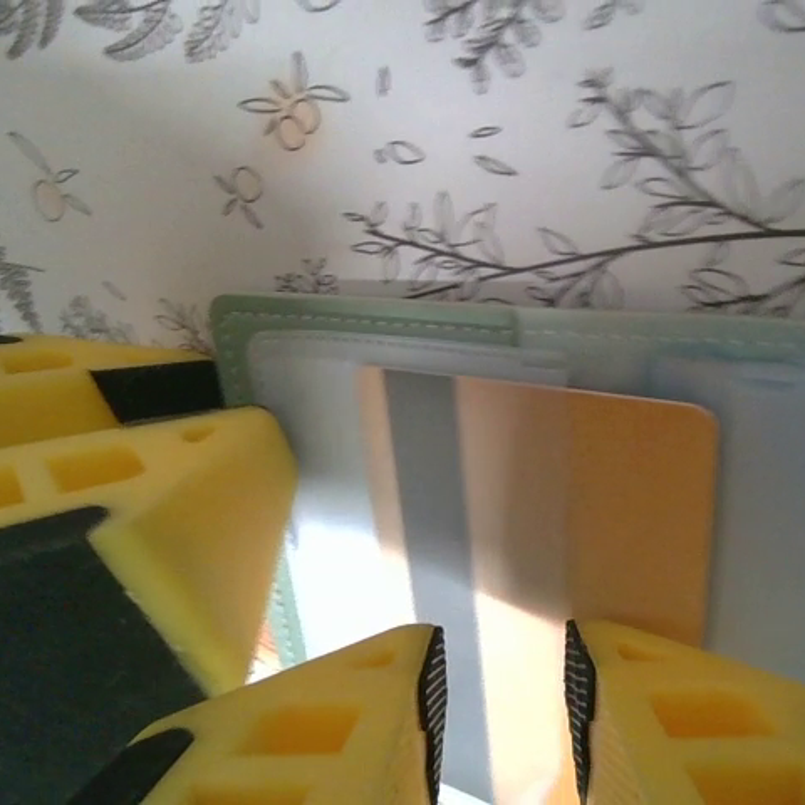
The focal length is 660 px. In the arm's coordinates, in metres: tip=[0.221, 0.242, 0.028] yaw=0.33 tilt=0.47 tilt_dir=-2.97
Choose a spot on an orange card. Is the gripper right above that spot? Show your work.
Orange card: at (611, 503)
Going straight down, the gripper lands at: (534, 608)
Offset right in the image: about 0.012 m
Offset up in the image: about 0.021 m
Image right, in the arm's axes = (cos(yaw), sin(yaw)) = (cos(0.33), sin(0.33)) = (0.946, 0.324)
Image up, in the arm's axes = (-sin(yaw), cos(yaw)) = (-0.324, 0.946)
Move = offset right * image right + offset up * image up = 0.012 * (0.946, 0.324) + 0.021 * (-0.324, 0.946) = (0.005, 0.024) m
Goal = tip + move = (0.221, 0.242) + (0.005, 0.024) = (0.226, 0.266) m
Length of the move = sqrt(0.005^2 + 0.024^2) = 0.025 m
Lined up (within 0.02 m)? 0.025 >= 0.02, so no
